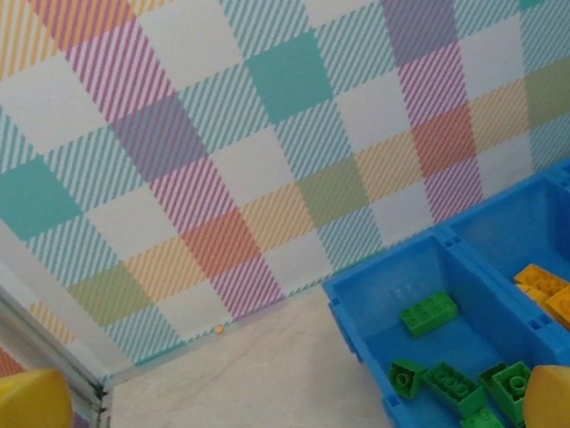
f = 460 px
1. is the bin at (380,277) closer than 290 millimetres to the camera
No.
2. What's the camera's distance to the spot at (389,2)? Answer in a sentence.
It's about 534 millimetres away.
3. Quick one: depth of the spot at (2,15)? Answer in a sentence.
It's roughly 454 millimetres from the lens.
